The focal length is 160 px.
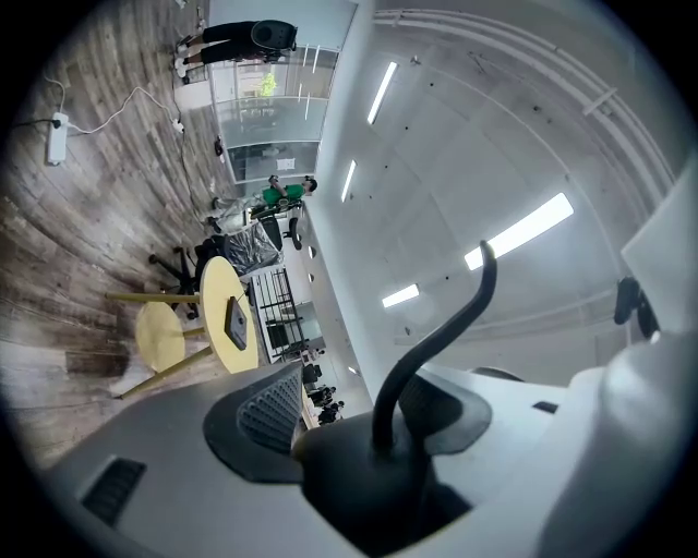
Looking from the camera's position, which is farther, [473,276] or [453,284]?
[453,284]

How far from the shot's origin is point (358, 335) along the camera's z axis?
432.8cm

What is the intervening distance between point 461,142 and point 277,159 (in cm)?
436.0

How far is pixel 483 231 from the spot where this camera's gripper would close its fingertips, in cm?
296.6

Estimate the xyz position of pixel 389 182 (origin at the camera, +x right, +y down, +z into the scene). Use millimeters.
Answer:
(972, -2394, 3682)

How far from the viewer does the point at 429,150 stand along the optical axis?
2.48m

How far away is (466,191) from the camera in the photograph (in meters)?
2.17

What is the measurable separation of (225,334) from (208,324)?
0.415 feet

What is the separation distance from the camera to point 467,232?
2.36 m

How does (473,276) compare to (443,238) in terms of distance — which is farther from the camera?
(443,238)

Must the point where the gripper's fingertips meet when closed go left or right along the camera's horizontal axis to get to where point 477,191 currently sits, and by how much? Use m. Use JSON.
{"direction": "right", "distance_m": 1.953}

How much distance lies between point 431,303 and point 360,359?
2318 mm

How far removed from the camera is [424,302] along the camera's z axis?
349.2 centimetres

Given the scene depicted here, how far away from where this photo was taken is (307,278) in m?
6.28

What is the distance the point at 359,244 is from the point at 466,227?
3456 mm

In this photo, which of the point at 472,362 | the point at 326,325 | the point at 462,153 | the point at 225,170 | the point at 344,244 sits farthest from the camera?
the point at 326,325

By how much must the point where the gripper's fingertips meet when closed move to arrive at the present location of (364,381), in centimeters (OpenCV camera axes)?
(36.6, 266.9, 380.7)

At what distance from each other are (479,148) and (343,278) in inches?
167.77

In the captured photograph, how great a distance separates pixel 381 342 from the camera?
175.16 inches

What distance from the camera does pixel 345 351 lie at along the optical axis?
19.055 feet

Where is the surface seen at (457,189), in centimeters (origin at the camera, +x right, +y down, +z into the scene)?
(180.3, -152.1, 229.1)

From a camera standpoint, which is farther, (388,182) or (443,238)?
(388,182)

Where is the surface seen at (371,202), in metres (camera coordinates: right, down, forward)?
(0.610, -2.262, 4.559)

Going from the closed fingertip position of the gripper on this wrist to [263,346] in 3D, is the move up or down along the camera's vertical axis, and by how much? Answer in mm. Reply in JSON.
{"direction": "down", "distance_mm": 1480}

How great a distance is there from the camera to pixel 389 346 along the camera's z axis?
14.687 feet

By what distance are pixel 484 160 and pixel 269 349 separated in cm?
546.7

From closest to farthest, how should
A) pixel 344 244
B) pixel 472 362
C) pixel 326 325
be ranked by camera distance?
pixel 472 362 < pixel 344 244 < pixel 326 325
